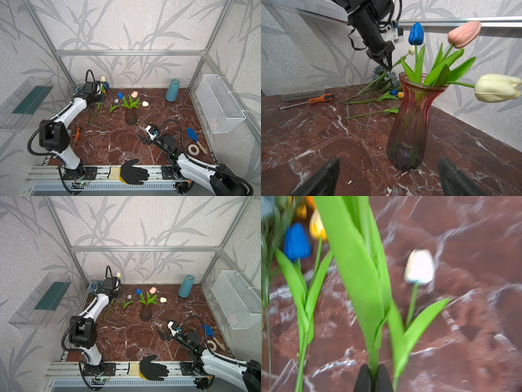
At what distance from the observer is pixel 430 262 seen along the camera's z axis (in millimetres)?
268

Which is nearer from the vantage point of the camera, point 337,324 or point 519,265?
point 337,324

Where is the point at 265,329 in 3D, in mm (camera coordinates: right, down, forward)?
(-166, 44, 253)

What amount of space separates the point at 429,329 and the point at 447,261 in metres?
0.10

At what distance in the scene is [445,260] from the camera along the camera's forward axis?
0.30 meters

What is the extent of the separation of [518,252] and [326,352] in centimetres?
31.4

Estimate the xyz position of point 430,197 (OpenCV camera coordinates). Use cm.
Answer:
(6.3, -14.8, 30.9)

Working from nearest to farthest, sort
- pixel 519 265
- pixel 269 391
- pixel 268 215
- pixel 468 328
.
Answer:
pixel 268 215 < pixel 269 391 < pixel 468 328 < pixel 519 265

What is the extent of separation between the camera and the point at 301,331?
25.0cm

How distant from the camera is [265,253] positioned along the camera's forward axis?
224 mm

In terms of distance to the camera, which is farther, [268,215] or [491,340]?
[491,340]

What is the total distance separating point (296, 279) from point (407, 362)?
17.5 cm

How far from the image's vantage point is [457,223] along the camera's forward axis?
0.31 meters

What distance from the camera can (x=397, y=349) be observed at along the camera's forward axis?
0.842ft

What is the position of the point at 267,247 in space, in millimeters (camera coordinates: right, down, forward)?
(-154, -53, 225)

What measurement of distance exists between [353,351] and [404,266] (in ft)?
0.43

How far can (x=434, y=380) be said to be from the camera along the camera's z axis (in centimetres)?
27.5

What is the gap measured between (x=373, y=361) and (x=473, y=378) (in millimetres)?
229

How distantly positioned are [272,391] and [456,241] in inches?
12.45

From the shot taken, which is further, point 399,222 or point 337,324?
point 399,222

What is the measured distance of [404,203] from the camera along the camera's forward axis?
0.30 m

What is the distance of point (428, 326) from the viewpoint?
11.13 inches

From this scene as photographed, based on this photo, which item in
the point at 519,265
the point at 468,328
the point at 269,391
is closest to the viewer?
the point at 269,391
